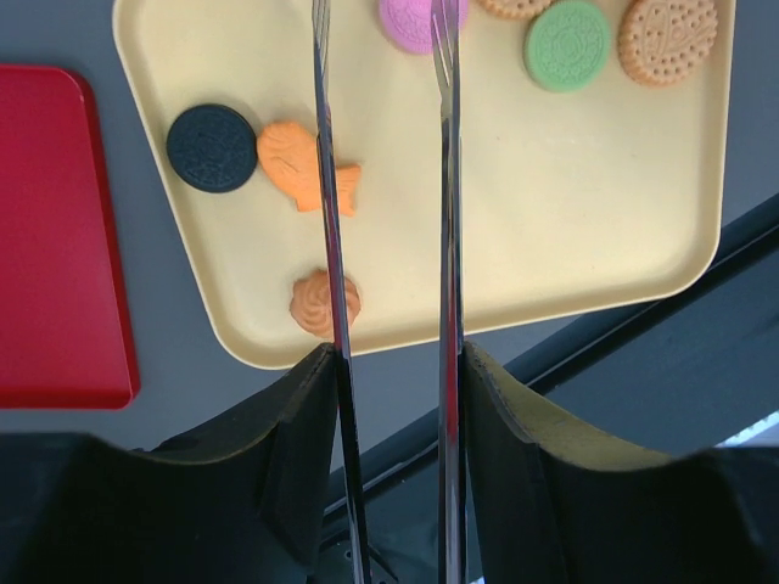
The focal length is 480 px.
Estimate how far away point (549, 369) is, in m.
0.336
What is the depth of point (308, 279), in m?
0.288
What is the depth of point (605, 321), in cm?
32.6
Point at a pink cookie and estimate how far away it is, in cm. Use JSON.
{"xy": [408, 22], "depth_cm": 24.0}
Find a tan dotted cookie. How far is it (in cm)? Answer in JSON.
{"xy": [666, 37], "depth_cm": 24.3}
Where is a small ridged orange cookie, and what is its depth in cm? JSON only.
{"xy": [310, 304], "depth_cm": 28.5}
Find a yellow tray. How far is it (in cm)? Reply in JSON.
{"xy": [584, 243], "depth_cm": 29.4}
